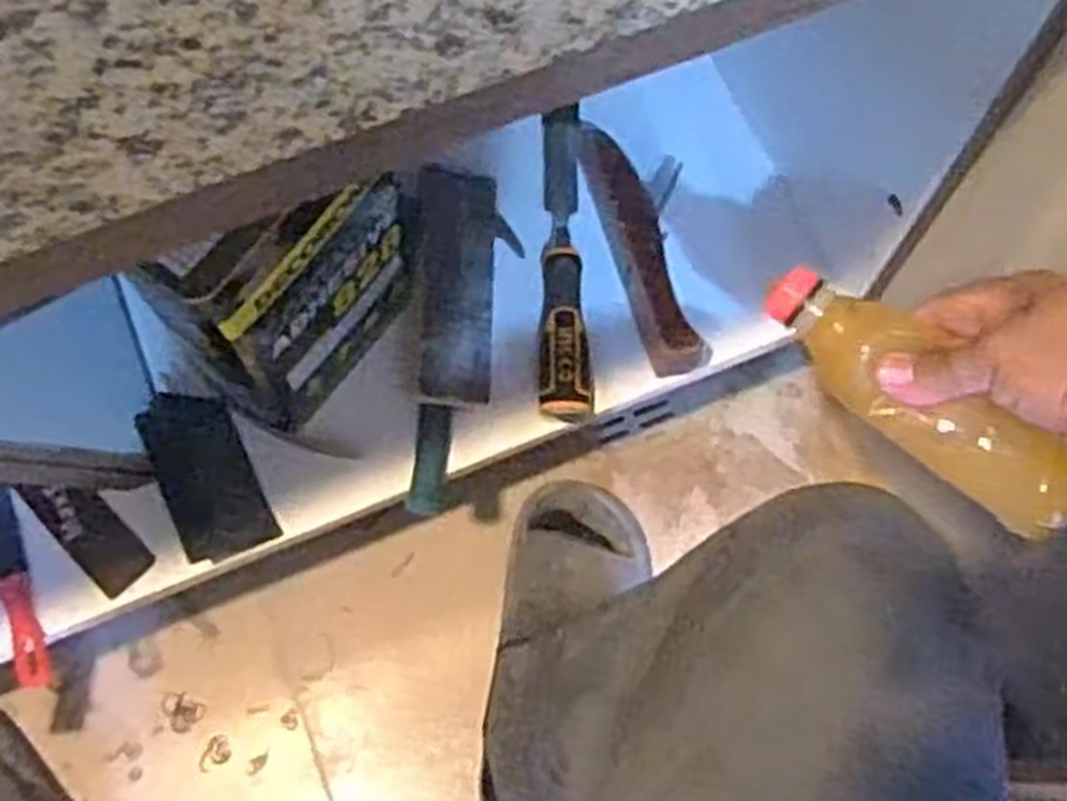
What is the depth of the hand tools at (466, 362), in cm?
80.8
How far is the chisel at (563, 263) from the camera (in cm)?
84.5
